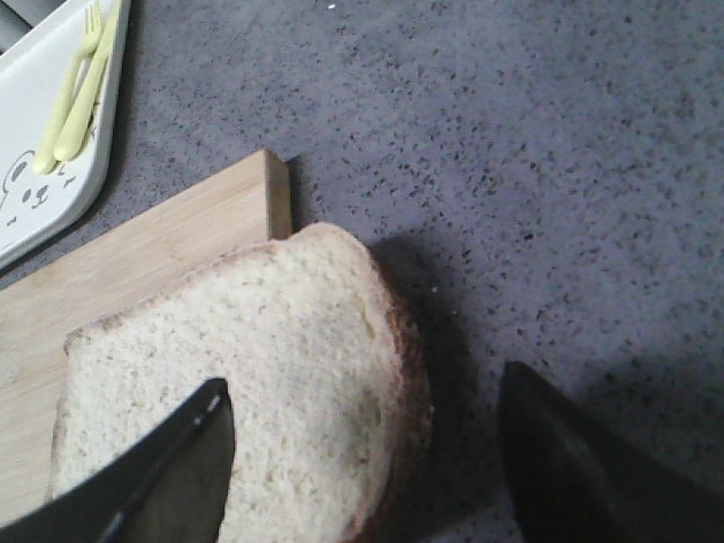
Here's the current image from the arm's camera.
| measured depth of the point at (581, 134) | 18.5 cm |
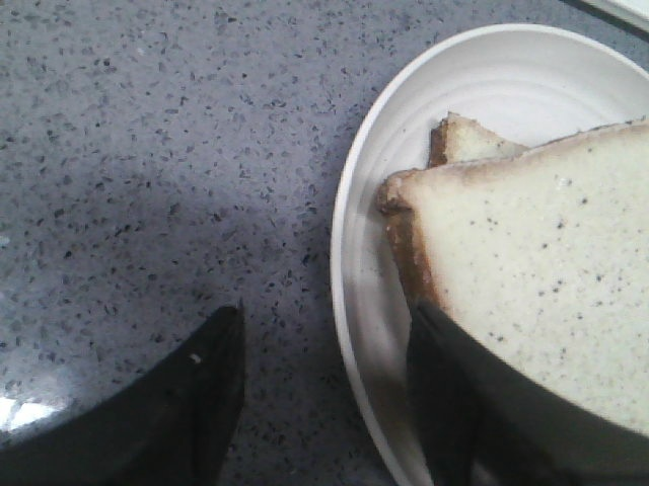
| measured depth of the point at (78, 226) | 14.6 cm |
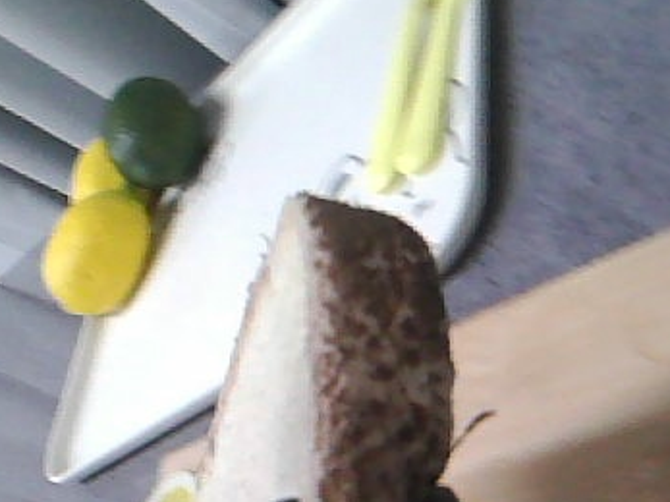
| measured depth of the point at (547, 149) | 35.1 cm |
